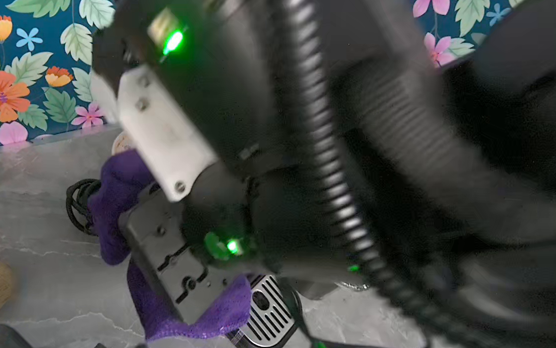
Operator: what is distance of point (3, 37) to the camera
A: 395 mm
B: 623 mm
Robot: A
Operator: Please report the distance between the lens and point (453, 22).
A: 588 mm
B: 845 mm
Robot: A
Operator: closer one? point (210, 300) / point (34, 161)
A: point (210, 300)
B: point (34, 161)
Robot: A
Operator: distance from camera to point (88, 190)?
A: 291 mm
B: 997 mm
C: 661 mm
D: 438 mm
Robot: D
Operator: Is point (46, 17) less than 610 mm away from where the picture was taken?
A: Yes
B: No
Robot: A
